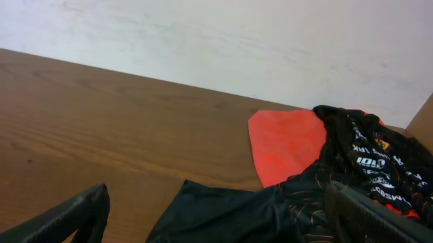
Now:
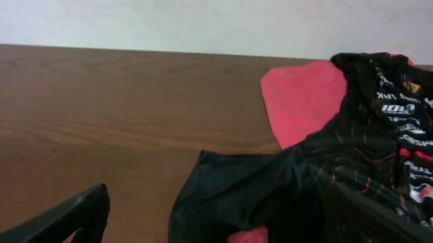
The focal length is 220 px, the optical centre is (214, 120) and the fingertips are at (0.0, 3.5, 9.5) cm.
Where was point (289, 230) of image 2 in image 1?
out of view
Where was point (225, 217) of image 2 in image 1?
out of view
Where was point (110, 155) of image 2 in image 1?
[90, 172]
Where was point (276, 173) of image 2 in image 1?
[256, 211]
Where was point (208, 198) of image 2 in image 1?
[187, 230]
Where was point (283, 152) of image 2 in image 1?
[264, 190]
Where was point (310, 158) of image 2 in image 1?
[290, 200]
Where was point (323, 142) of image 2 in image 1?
[303, 186]
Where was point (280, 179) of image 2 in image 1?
[260, 217]
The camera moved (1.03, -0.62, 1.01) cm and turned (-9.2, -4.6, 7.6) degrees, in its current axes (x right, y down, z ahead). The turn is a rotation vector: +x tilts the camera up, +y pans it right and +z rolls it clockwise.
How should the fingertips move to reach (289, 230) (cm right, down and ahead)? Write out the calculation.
Match in image 1: out of view, so can't triangulate
Depth ≈ 22.4 cm
Right of the camera = (x − centre x) × depth ÷ focal length = (289 − 214) × 22.4 ÷ 220 = 7.6 cm
Down from the camera = (y − centre y) × depth ÷ focal length = (230 − 120) × 22.4 ÷ 220 = 11.2 cm
From the fingertips = (right, down, depth) − fingertips = (7.6, 11.2, 22.4) − (0.0, 3.5, 9.5) = (7.6, 7.7, 12.9) cm
Between the fingers? no
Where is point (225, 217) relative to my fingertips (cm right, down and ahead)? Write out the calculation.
Match in image 1: out of view, so can't triangulate
Depth ≈ 23.6 cm
Right of the camera = (x − centre x) × depth ÷ focal length = (225 − 214) × 23.6 ÷ 220 = 1.2 cm
Down from the camera = (y − centre y) × depth ÷ focal length = (217 − 120) × 23.6 ÷ 220 = 10.4 cm
From the fingertips = (right, down, depth) − fingertips = (1.2, 10.4, 23.6) − (0.0, 3.5, 9.5) = (1.2, 6.9, 14.1) cm
Between the fingers? no
